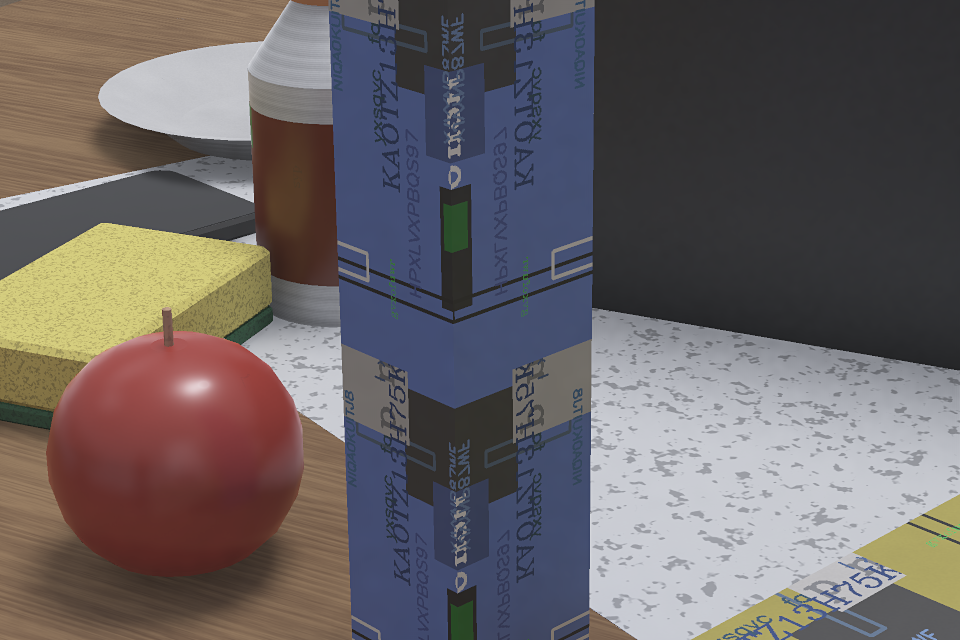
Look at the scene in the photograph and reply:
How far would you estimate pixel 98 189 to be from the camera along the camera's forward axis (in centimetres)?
87.2

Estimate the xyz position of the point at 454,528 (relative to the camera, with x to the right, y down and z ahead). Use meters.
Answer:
(-0.006, 0.047, 0.506)

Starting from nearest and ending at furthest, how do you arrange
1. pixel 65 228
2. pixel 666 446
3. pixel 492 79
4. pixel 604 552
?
pixel 492 79 → pixel 604 552 → pixel 666 446 → pixel 65 228

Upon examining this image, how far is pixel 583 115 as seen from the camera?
0.498 m

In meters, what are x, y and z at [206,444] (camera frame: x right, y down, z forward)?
(-0.069, 0.032, 0.565)

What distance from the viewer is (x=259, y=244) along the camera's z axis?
2.521 feet

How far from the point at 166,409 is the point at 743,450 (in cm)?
18.8

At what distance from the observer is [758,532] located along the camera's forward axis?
61.8 cm

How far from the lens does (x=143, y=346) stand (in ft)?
1.919

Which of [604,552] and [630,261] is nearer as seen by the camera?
[604,552]

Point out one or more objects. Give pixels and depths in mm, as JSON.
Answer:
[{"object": "sponge", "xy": [119, 305], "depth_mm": 706}]

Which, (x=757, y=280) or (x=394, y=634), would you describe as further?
(x=757, y=280)

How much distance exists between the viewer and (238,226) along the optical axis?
839 mm

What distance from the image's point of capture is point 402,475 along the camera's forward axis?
0.516m

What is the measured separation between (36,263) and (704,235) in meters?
0.223

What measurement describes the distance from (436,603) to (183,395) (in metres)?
0.094

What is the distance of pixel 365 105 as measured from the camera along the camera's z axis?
19.25 inches

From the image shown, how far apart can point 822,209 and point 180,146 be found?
1.089 feet
